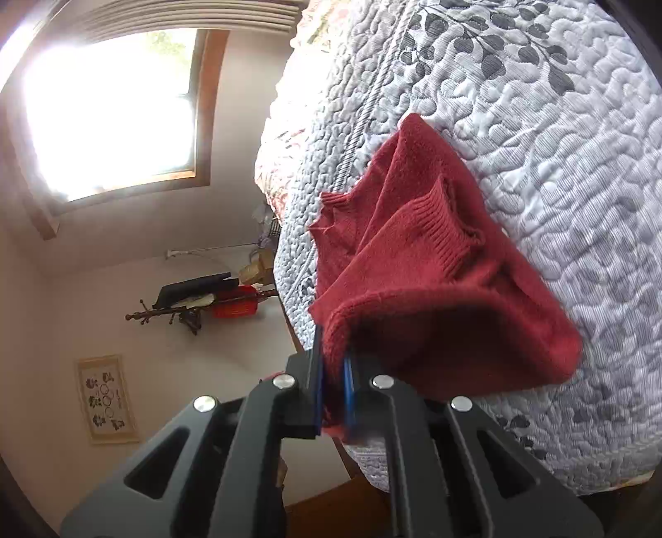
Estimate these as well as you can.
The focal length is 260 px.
Input: Estimate how far from the lens the spot at pixel (360, 402) is. [metres]
Output: 0.07 meters
Input: Compared with the spot at pixel (207, 171), is the spot at pixel (281, 168) closer to the camera?
Output: yes
Input: Where along the depth axis is the spot at pixel (133, 277), counting from the camera? [metres]
Output: 2.15 meters
